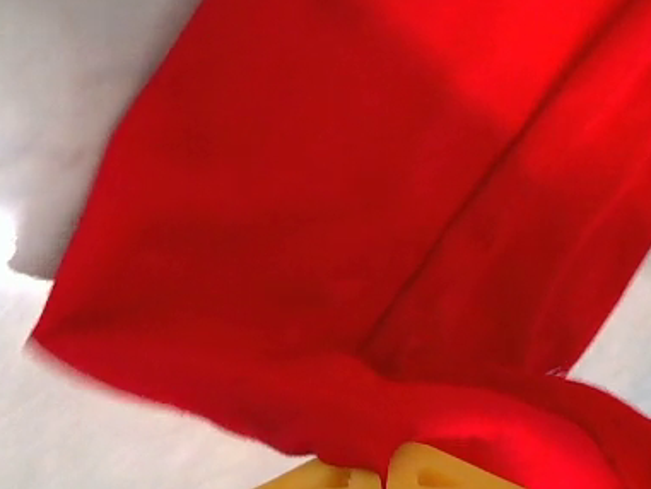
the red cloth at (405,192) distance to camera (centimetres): 19.0
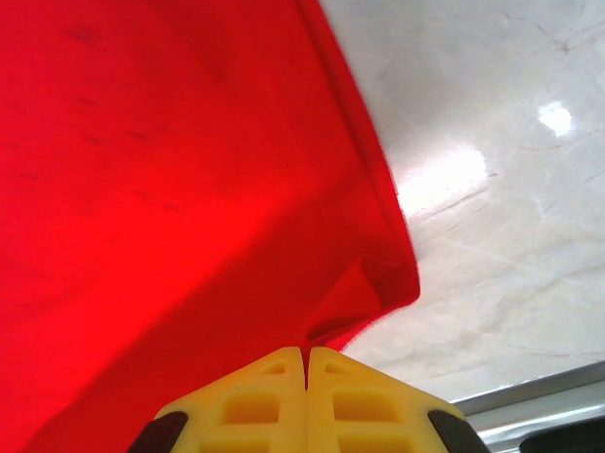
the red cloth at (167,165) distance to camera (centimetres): 13.4
